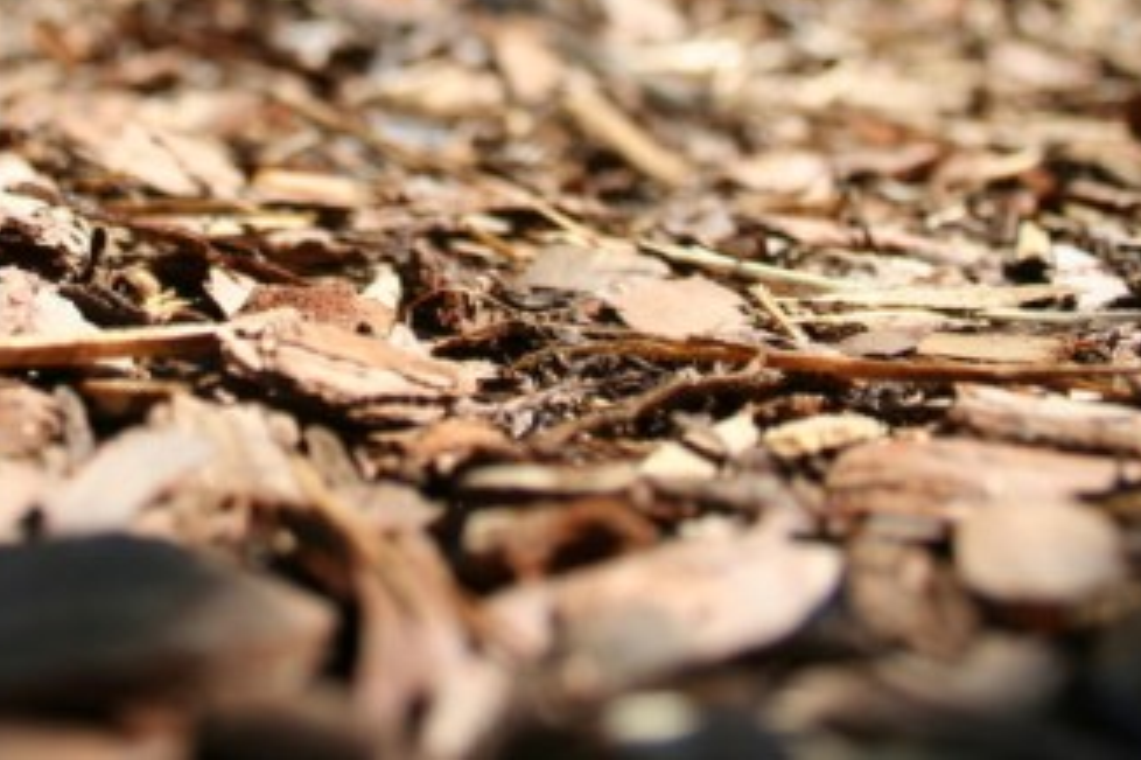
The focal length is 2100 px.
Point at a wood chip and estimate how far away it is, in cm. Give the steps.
Location: (670, 607)
Opposite edges: (509, 628), (841, 572)
Span in the image = sqrt((841 - 509)^2 + (628 - 572)^2) = 337 px
Real span: about 3.6 cm
Distance = focal length * real span / span in the image = 2100 * 3.6 / 337 = 22.4 cm
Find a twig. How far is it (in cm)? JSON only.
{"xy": [47, 348], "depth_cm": 27.9}
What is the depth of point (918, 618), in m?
0.23
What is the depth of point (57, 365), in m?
0.28
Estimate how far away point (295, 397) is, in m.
0.28
